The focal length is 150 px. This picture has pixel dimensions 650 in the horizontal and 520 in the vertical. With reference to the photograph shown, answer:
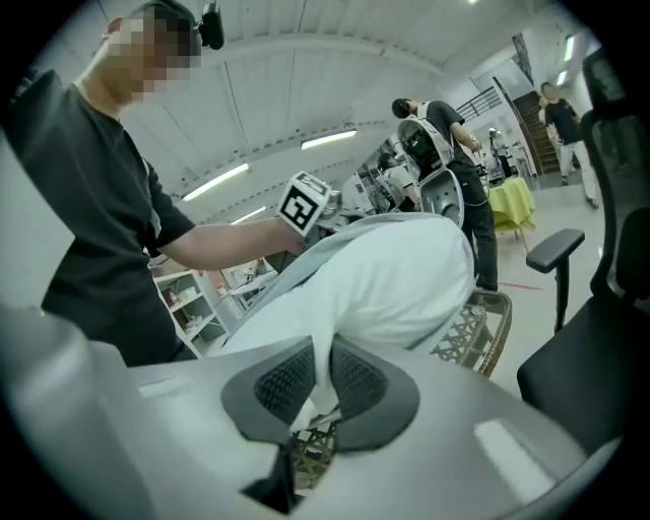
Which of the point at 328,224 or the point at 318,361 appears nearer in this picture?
the point at 318,361

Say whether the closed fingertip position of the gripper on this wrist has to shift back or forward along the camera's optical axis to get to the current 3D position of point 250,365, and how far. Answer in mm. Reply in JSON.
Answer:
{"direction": "back", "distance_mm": 46}

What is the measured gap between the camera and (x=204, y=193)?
2701 millimetres

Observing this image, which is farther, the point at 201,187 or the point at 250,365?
the point at 201,187

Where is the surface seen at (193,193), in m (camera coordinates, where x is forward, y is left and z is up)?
(1.899, 2.097, 1.075)

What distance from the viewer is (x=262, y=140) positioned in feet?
7.11

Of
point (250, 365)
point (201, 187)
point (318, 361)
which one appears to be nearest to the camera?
point (250, 365)

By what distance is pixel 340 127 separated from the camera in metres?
2.70

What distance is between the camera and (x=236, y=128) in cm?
162.4

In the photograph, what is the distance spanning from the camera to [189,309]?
215.7 cm

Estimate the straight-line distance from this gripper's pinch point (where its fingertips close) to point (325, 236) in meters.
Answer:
0.15

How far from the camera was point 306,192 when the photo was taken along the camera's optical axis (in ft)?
0.68

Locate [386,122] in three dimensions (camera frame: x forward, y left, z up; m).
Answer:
(2.981, -1.599, 3.552)

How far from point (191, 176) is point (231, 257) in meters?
3.06

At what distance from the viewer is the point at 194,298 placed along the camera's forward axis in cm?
202.8

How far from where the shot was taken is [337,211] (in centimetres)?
25.4

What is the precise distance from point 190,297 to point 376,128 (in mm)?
5155

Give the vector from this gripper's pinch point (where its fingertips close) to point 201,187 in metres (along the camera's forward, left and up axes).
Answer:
(1.808, 1.942, 1.215)

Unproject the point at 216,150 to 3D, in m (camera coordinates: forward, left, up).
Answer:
(1.813, 1.693, 1.731)

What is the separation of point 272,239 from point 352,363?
24.3 centimetres

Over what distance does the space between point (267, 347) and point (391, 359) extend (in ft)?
0.23

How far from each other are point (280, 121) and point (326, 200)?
111.11 inches

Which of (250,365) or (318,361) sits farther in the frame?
(318,361)

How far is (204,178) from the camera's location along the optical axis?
2174 millimetres

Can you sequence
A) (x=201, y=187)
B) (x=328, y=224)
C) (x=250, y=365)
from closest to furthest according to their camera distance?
(x=250, y=365) → (x=328, y=224) → (x=201, y=187)
